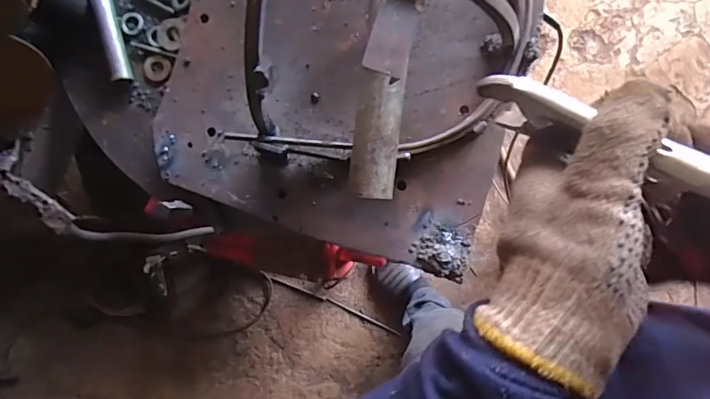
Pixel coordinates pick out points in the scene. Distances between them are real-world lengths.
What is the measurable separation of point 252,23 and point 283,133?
0.363 ft

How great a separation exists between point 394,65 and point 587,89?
110.1 cm

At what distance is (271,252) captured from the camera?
40.16 inches

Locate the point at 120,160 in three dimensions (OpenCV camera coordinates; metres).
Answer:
(-0.211, -0.035, 0.412)

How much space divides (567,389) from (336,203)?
8.52 inches

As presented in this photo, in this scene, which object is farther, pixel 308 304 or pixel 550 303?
pixel 308 304

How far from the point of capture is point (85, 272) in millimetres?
1162

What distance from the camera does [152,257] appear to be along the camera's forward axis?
46.76 inches

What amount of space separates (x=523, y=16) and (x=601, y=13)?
1054mm

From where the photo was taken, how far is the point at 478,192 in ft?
1.20

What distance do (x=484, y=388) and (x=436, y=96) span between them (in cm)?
23.4

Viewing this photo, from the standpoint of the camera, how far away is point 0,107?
1.330 ft

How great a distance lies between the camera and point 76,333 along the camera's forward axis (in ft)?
4.10

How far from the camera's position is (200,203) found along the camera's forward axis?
39.2 centimetres

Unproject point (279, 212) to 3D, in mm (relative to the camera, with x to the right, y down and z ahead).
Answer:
(-62, 10, 377)

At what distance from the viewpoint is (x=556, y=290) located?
0.20m

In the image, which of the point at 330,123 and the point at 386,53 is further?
the point at 330,123

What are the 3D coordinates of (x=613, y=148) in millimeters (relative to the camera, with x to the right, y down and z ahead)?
(110, -22, 195)

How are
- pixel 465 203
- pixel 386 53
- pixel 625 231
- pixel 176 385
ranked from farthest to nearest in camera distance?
pixel 176 385 → pixel 465 203 → pixel 386 53 → pixel 625 231

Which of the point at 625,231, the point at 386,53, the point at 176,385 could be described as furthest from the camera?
the point at 176,385

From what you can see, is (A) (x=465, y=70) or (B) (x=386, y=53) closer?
(B) (x=386, y=53)

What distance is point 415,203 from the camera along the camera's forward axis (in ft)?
1.21

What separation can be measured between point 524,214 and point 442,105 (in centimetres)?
16.5
